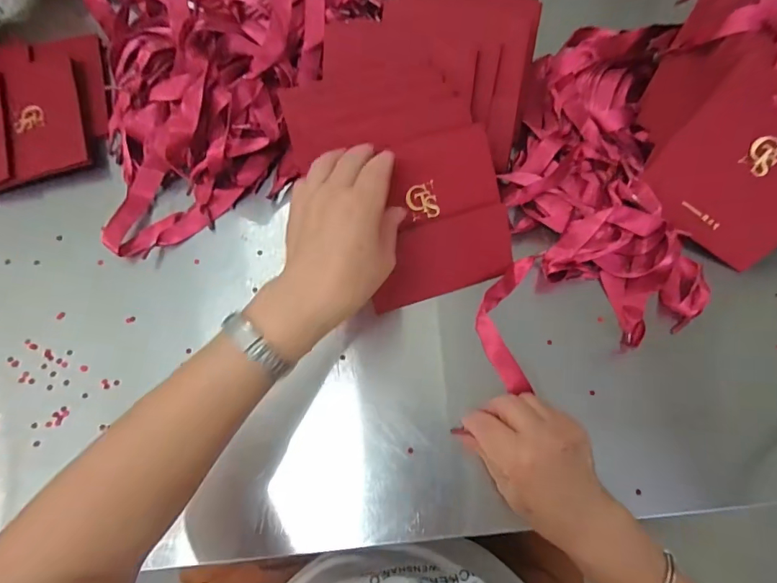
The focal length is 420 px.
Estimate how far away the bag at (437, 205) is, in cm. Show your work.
Edge pixels: (439, 133), (439, 296)
True size ≈ 14.7 cm
Size in the image = 296 − 133 = 163 px
Distance = focal length × true size ÷ size in the image = 420 × 14.7 ÷ 163 = 37.9 cm
